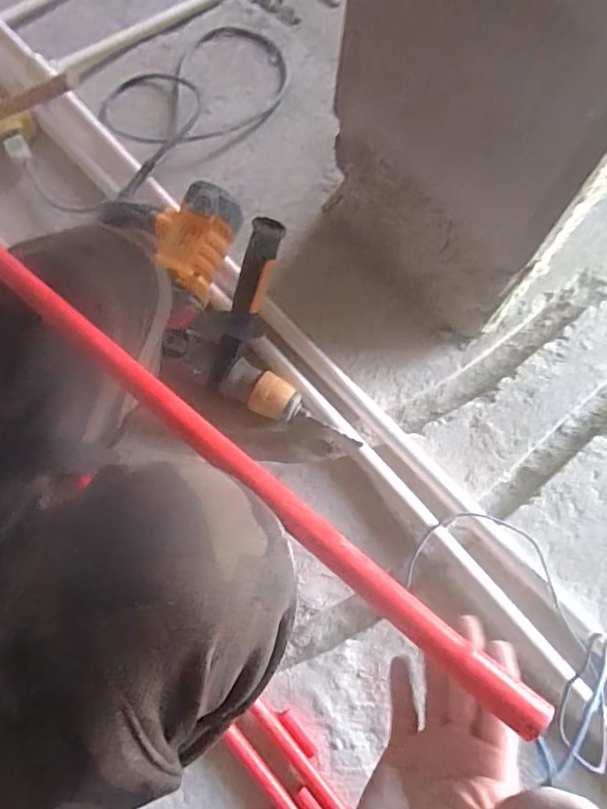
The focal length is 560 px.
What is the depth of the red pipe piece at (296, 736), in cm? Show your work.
Opposite edges: (281, 711), (317, 757)
Actual size ~ 6.9 cm
Size in the image = sqrt((317 - 281)**2 + (757 - 711)**2) = 58 px
Distance from the camera = focal length * actual size / size in the image = 560 * 6.9 / 58 = 66.6 cm
